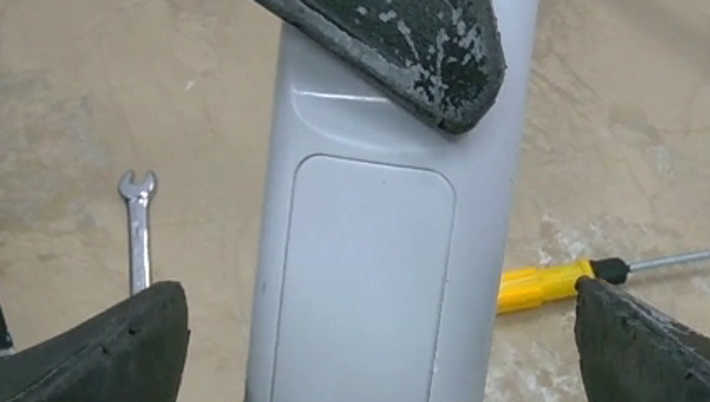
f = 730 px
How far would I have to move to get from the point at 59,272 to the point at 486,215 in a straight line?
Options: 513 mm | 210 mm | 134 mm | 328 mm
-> 328 mm
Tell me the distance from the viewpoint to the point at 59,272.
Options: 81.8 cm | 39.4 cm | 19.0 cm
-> 39.4 cm
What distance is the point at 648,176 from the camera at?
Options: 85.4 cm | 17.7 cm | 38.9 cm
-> 38.9 cm
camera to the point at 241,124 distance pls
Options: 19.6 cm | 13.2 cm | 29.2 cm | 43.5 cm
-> 43.5 cm
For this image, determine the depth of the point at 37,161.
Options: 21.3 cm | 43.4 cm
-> 43.4 cm
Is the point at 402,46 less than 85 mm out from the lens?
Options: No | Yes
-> No
